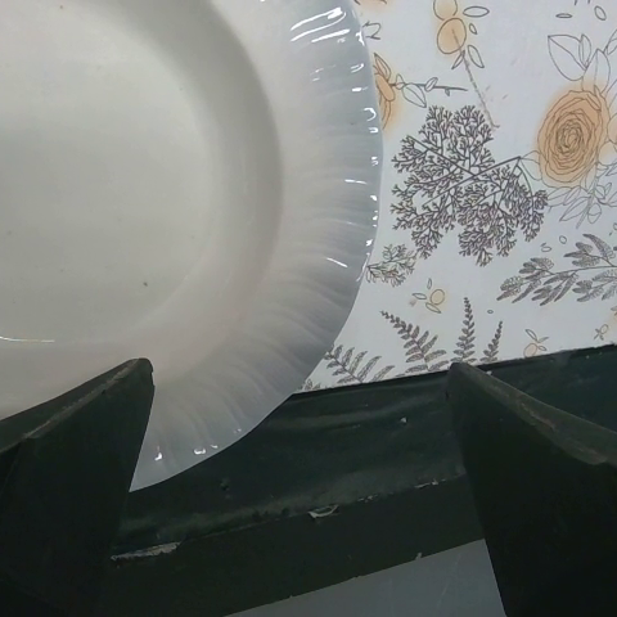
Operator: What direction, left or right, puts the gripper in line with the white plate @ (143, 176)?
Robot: Hmm, left.
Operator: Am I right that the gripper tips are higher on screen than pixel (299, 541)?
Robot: Yes.
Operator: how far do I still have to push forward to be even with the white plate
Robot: Looks like 45mm.
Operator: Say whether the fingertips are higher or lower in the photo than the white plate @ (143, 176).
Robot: In the photo, the fingertips appear lower than the white plate @ (143, 176).
